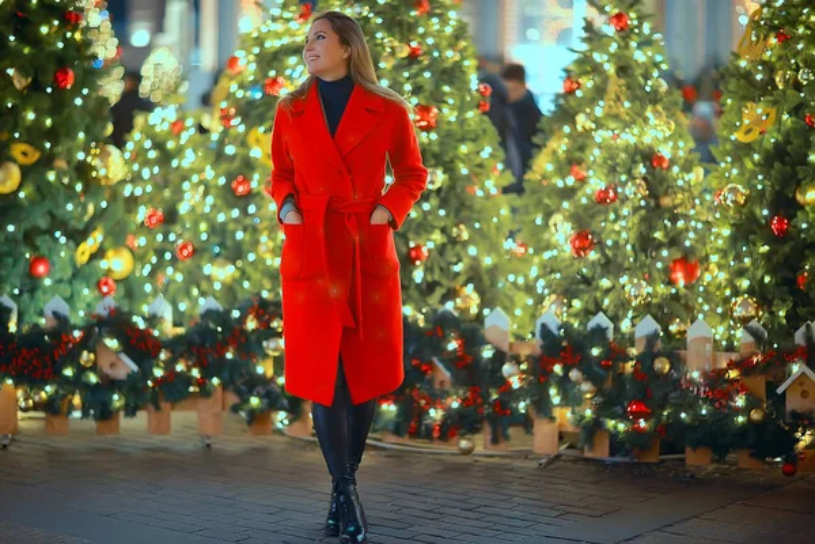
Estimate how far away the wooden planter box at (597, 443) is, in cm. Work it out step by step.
Opposite edges: (599, 429), (599, 458)
True size: about 14.7 cm
Apparent size = 458 - 429 = 29 px
Focal length: about 2020 px
Depth = focal length * true size / apparent size = 2020 * 14.7 / 29 = 1023.9 cm
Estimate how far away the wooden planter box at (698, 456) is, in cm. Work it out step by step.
Opposite edges: (684, 456), (712, 456)
True size: about 13.7 cm
Apparent size = 712 - 684 = 28 px
Depth = focal length * true size / apparent size = 2020 * 13.7 / 28 = 988.4 cm
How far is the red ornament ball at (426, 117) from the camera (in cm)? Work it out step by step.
Opposite edges: (426, 104), (426, 131)
True size: about 14.6 cm
Apparent size = 131 - 104 = 27 px
Depth = focal length * true size / apparent size = 2020 * 14.6 / 27 = 1092.3 cm
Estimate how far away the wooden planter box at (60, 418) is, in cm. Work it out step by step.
Opposite edges: (65, 398), (65, 434)
True size: about 19.9 cm
Apparent size = 434 - 398 = 36 px
Depth = focal length * true size / apparent size = 2020 * 19.9 / 36 = 1116.6 cm
